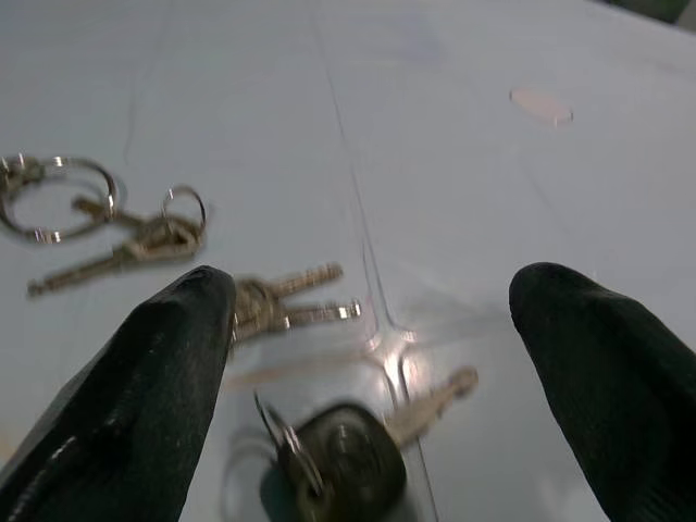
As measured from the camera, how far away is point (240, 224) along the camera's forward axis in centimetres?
17.7

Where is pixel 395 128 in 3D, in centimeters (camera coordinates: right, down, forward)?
(2.6, -7.0, 25.0)

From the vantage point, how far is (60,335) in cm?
13.4

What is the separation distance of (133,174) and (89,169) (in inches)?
0.67

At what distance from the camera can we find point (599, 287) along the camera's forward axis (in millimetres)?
85

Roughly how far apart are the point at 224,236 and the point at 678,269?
21.4cm

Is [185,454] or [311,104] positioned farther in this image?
[311,104]

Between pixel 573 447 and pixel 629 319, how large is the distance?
1.08 inches

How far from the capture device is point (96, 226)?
0.163m

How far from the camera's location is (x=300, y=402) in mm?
133

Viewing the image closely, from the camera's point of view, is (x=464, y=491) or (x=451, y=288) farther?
(x=451, y=288)

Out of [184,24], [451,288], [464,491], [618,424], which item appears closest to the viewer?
[618,424]

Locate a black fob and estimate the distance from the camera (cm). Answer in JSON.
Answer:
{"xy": [343, 462], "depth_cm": 12.2}

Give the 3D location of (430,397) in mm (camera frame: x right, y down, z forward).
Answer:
(26, 47, 143)

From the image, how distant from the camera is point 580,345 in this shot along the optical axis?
0.077m

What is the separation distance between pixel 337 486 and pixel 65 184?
0.499ft

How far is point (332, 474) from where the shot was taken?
11.9cm

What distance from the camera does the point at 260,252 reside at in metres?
0.169
